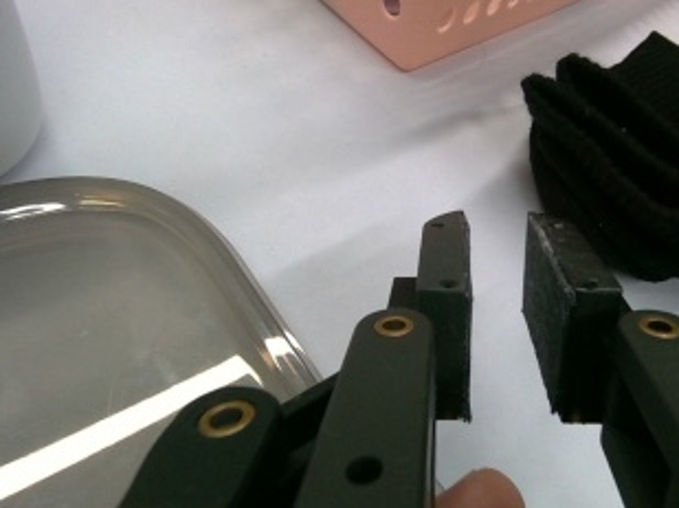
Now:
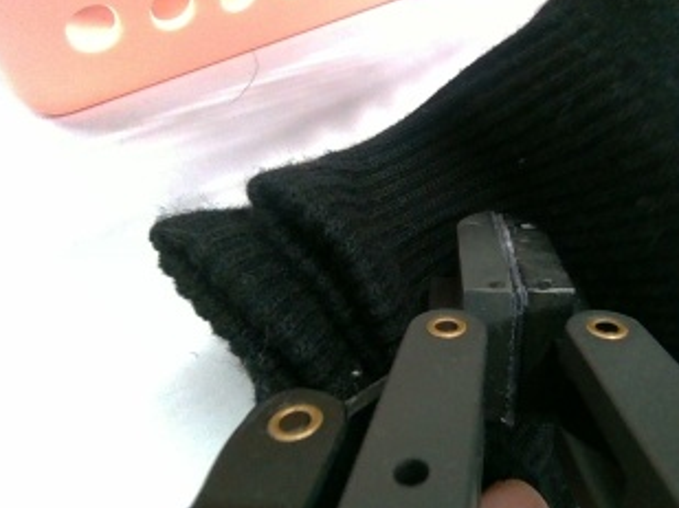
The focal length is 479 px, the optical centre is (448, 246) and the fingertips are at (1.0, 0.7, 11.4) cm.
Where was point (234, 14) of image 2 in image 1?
[488, 16]
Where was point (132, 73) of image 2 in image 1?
[444, 48]
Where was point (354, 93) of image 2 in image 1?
[538, 66]
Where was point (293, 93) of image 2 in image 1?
[507, 65]
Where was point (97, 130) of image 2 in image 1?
[424, 79]
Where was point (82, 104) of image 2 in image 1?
[419, 65]
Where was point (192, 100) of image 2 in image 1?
[461, 66]
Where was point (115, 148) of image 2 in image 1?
[432, 88]
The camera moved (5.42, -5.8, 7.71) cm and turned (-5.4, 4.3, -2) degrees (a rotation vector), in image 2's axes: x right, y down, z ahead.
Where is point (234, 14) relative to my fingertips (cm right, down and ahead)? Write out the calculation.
Same point in image 1: (488, 16)
Lens distortion: small
Without the rotation = (488, 16) rotated by (5.4, -4.3, 2) degrees = (462, -40)
Disparity in x = 462 - 234 = 228 px
Pixels from centre = 462 - 448 = 14 px
Depth = (focal length × move right - pixels from centre × move ahead) / disparity = (479 × 5.42 - 14 × 7.71) / 228 = (2596.18 - 107.94) / 228 = 2488.24 / 228 = 10.9 cm
Right of the camera = (x - centre x) × depth / focal length = (234 - 448) × 10.9 / 479 = -4.9 cm
Down from the camera = (y - centre y) × depth / focal length = (14 - 246) × 10.9 / 479 = -5.3 cm
Offset = (right, down, depth) - fingertips = (-4.9, -5.3, 10.9) - (1.0, 0.7, 11.4) = (-5.9, -6.0, -0.5) cm
If I closed now, would that point be between the fingertips? no
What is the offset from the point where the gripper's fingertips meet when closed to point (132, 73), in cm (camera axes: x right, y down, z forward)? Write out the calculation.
Same point in image 1: (444, 48)
Lens distortion: small
Without the rotation = (444, 48) rotated by (5.4, -4.3, 2) degrees = (415, -9)
Disparity in x = 415 - 132 = 283 px
Pixels from centre = 415 - 448 = -33 px
Depth = (focal length × move right - pixels from centre × move ahead) / disparity = (479 × 5.42 - (-33) × 7.71) / 283 = (2596.18 - (-254.43)) / 283 = 2850.61 / 283 = 10.1 cm
Right of the camera = (x - centre x) × depth / focal length = (132 - 448) × 10.1 / 479 = -6.7 cm
Down from the camera = (y - centre y) × depth / focal length = (73 - 246) × 10.1 / 479 = -3.6 cm
Offset = (right, down, depth) - fingertips = (-6.7, -3.6, 10.1) - (1.0, 0.7, 11.4) = (-7.7, -4.3, -1.3) cm
If I closed now, would that point be between the fingertips? no
